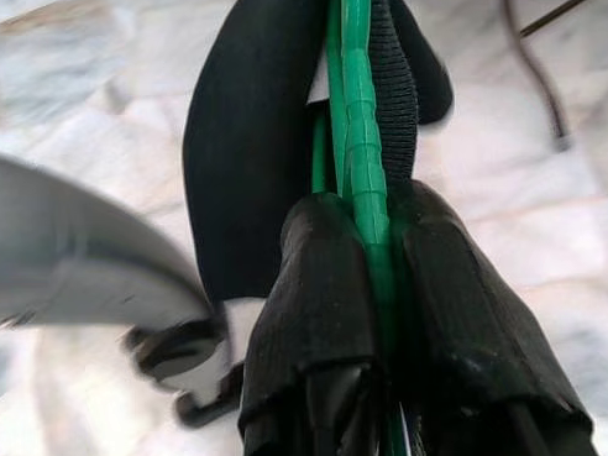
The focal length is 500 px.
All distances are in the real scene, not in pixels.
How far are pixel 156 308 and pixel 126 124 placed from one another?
2.804ft

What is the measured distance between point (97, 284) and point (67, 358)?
0.672m

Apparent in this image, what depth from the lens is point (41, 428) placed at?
0.851 meters

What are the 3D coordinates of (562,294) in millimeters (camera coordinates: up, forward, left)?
(-109, 808, -425)

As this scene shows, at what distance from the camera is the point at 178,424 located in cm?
81.3

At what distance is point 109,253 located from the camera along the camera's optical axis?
31.5 centimetres

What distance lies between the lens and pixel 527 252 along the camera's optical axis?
0.848 metres

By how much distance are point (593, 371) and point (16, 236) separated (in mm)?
789

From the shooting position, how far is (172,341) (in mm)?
424

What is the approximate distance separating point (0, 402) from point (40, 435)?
113 mm

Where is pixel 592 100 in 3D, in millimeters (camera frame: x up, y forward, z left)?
(252, 987, -571)

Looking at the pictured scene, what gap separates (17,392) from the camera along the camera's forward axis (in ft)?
2.945

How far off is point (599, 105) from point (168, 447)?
100.4cm

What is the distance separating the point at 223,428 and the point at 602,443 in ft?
1.848

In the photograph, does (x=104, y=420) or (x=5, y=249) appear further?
(x=104, y=420)

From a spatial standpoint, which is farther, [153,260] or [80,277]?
[153,260]

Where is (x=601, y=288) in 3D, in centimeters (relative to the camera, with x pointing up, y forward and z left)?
(-9.9, 80.6, -48.7)

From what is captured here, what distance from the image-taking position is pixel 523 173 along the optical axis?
0.922 metres

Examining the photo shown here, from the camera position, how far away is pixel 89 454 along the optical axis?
80.7 centimetres

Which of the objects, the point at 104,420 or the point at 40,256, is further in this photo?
the point at 104,420

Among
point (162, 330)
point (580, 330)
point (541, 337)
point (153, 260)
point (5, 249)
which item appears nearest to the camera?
point (541, 337)

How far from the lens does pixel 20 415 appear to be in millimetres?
877

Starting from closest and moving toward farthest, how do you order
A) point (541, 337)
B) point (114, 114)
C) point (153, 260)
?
1. point (541, 337)
2. point (153, 260)
3. point (114, 114)
